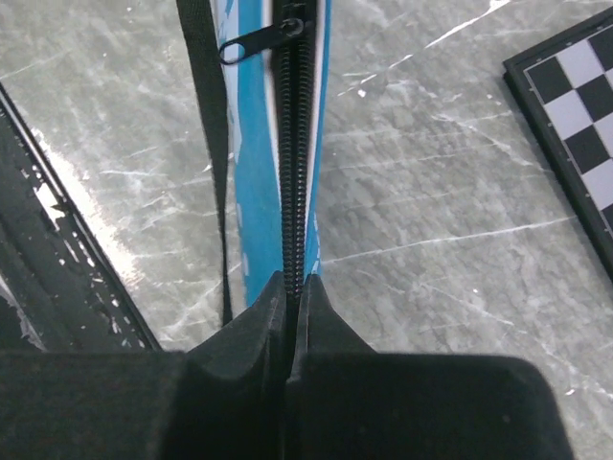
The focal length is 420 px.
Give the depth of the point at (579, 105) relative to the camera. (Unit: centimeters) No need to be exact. Approximately 37 cm
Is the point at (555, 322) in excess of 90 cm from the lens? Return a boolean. False
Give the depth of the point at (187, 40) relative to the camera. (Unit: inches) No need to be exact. Approximately 14 in
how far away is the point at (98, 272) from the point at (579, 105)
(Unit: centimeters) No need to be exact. Approximately 44 cm
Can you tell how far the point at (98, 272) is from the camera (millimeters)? Approximately 331 mm
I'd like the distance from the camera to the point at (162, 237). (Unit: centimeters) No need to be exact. Approximately 34 cm
